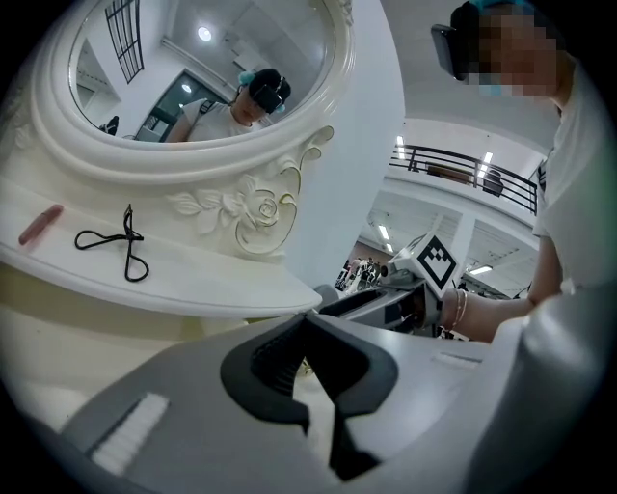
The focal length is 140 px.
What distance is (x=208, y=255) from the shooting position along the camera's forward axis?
0.195m

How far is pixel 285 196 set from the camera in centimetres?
27.1

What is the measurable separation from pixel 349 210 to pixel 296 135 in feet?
1.183

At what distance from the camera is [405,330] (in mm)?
149

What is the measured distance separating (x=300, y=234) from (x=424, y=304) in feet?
0.987

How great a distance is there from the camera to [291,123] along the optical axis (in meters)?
0.202

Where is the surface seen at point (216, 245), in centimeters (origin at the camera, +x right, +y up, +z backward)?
(-14.4, 0.0, -21.2)

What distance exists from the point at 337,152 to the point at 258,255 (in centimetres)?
31.8

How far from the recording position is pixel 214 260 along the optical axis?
0.192 m

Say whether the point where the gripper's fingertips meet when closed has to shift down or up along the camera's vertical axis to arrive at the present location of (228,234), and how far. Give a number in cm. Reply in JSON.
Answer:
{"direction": "up", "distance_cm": 7.1}

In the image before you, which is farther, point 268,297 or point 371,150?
point 371,150

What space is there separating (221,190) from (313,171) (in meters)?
0.202

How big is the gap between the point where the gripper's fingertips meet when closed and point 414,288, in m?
0.117

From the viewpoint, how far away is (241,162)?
7.07 inches

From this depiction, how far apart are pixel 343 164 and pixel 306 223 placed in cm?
20.4

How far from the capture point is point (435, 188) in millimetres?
1902

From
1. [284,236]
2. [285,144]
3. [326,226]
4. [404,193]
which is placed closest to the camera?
[285,144]

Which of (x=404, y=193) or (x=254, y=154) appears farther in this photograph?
(x=404, y=193)

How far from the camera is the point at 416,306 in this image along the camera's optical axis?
0.140 metres

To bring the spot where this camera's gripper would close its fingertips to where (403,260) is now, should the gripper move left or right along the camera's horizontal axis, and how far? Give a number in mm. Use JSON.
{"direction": "right", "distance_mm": 120}

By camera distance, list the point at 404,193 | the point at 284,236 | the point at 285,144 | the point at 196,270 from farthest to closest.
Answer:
the point at 404,193, the point at 284,236, the point at 285,144, the point at 196,270

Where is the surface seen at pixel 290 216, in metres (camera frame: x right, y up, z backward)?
(-0.033, 0.060, -0.294)

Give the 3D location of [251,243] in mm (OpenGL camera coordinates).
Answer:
(-102, 4, -258)

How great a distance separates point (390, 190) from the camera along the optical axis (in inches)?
95.88

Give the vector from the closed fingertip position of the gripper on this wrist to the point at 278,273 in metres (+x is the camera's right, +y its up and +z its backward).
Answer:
(-0.065, -0.002, -0.175)

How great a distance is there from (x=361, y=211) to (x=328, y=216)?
0.265 meters
